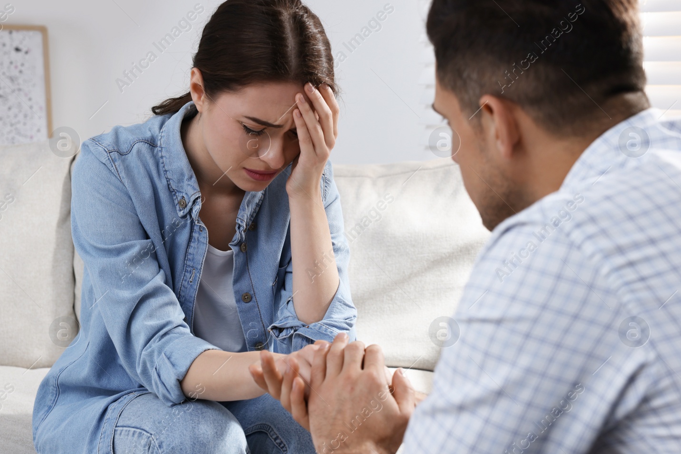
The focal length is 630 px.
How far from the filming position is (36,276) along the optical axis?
161cm

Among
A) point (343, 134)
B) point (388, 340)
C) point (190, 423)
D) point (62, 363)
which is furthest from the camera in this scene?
point (343, 134)

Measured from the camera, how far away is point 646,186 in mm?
589

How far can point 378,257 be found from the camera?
165 centimetres

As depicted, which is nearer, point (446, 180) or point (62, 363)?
point (62, 363)

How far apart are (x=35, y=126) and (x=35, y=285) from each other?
3.67 feet

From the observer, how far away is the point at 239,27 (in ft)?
3.66

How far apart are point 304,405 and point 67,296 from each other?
960 mm

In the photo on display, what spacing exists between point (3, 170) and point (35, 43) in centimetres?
96

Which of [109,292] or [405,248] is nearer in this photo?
[109,292]

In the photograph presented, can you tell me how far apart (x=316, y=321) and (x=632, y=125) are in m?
0.72

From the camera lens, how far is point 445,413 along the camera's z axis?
0.61m

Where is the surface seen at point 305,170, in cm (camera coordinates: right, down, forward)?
(-7, -11, 122)

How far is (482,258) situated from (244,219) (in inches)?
26.9

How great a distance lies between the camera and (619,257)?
556 millimetres

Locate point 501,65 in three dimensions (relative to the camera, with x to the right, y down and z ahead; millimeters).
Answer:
(190, -191, 745)

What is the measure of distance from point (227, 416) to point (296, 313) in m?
0.26

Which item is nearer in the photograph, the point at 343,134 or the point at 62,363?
the point at 62,363

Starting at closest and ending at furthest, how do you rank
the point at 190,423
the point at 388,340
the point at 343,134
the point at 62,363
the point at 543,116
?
the point at 543,116 → the point at 190,423 → the point at 62,363 → the point at 388,340 → the point at 343,134

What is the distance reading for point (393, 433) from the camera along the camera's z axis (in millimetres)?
902

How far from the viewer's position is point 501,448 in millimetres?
578

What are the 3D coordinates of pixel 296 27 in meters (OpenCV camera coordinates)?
(-0.08, -0.36, 1.14)

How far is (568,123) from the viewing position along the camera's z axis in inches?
28.3
